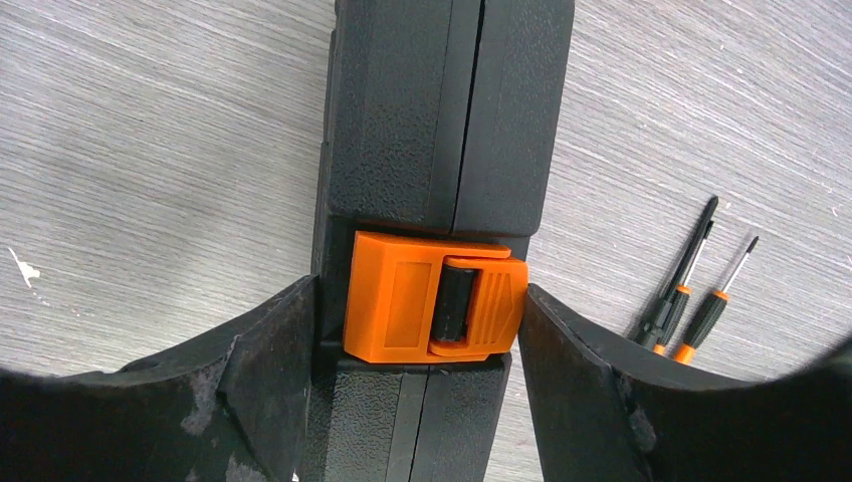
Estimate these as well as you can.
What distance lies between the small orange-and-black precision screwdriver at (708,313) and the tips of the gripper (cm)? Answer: That's about 27.3 cm.
